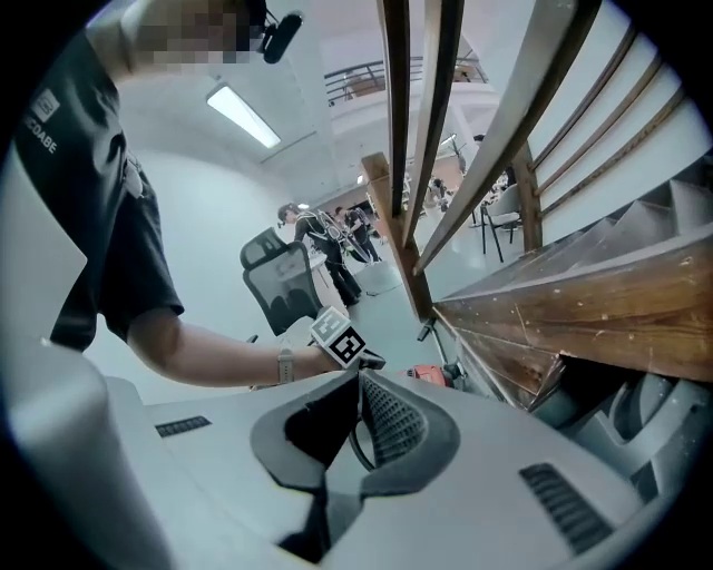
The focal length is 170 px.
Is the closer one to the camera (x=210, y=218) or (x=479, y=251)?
(x=210, y=218)

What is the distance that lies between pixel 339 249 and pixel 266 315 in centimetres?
113.1

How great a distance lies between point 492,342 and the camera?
23.49 inches

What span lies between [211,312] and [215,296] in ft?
0.446

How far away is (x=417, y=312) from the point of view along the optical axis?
137.8cm

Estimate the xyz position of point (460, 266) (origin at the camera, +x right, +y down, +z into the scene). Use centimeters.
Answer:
(132.6, -23.0, 195.9)

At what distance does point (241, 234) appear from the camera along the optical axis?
5.051 feet

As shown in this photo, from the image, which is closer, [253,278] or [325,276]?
[253,278]

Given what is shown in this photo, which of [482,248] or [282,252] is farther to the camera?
[482,248]

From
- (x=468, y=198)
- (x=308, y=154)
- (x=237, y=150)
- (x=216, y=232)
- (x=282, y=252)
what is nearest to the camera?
(x=468, y=198)

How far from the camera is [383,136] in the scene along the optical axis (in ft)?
9.222

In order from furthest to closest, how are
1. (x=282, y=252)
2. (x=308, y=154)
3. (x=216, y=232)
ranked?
(x=308, y=154), (x=216, y=232), (x=282, y=252)

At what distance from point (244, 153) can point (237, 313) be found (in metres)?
2.364

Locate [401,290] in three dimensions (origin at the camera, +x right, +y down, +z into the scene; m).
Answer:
(0.561, 0.071, 2.096)

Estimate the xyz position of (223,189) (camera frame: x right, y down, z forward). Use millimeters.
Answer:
(-1430, -1011, 1368)

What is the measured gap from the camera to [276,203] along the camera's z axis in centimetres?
260.9

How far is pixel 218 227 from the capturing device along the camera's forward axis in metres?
1.243

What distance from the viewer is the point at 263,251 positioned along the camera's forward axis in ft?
3.372

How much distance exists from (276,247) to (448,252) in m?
2.477

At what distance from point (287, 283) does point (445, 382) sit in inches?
40.29

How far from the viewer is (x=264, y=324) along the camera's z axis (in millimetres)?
1483

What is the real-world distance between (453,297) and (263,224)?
2.330 metres

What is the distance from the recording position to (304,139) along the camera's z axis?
224.7 cm
